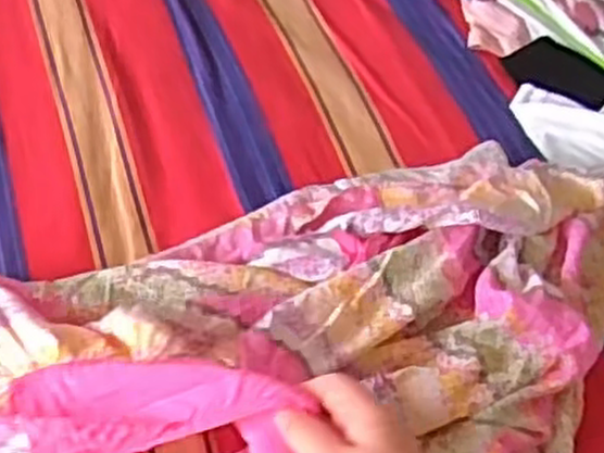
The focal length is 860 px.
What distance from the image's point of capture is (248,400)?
18.78 inches

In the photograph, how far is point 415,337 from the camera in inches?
24.87

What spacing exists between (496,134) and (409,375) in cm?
27.4

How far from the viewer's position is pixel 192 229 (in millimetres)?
660

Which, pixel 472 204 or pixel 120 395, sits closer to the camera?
pixel 120 395

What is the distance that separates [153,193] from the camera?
26.61 inches

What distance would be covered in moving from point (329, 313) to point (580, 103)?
33.7 centimetres

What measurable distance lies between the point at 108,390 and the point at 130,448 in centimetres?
4.1

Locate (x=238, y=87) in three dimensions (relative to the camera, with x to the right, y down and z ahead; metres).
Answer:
(-0.056, -0.121, 0.758)

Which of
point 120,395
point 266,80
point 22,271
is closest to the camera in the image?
point 120,395

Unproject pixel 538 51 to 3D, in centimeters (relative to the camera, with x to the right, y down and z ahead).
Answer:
(21.9, -16.3, 85.1)

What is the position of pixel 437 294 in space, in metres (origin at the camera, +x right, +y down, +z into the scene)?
(0.094, 0.049, 0.618)

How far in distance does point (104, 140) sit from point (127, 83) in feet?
0.22

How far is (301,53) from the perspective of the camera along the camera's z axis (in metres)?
0.80

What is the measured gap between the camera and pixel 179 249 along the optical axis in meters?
0.63

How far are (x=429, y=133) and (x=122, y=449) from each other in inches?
15.96

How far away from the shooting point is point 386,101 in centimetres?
77.7

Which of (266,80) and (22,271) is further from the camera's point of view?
(266,80)

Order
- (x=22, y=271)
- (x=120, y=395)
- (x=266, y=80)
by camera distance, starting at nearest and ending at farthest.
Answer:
(x=120, y=395), (x=22, y=271), (x=266, y=80)

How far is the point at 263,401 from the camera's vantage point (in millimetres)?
473

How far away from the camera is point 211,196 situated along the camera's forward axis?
2.244 ft

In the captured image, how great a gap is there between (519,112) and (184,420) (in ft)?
1.49

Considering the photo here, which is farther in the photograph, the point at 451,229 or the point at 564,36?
the point at 564,36
